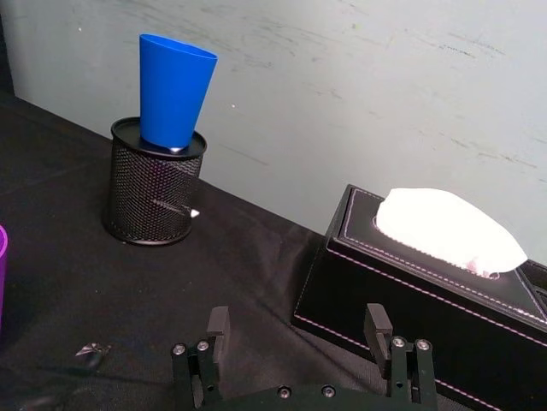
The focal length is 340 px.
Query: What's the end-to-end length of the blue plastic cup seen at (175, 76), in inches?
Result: About 3.7 inches
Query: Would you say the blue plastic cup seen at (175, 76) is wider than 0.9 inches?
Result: Yes
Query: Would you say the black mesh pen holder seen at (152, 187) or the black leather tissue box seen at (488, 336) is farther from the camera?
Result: The black mesh pen holder
